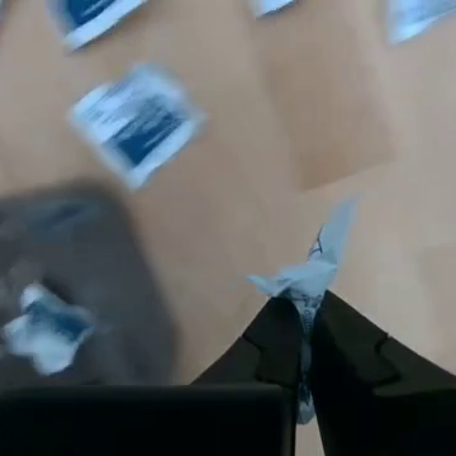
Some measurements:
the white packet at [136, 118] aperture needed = 5.3 cm
